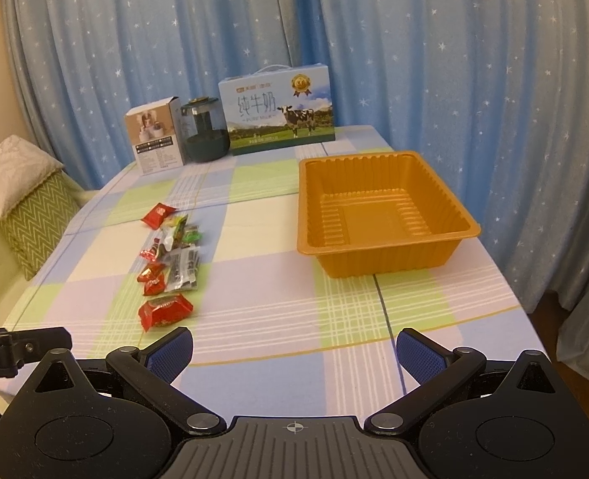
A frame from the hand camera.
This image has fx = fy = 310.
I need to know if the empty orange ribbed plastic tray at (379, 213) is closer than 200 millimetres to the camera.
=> no
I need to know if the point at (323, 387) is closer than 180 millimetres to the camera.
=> no
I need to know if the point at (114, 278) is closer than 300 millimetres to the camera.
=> no
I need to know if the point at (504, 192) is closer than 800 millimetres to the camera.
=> no
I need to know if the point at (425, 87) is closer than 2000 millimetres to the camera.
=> yes
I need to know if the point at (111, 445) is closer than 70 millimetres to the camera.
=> yes
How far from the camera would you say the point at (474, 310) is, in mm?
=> roughly 308 millimetres
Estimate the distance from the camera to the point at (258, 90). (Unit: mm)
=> roughly 716 millimetres
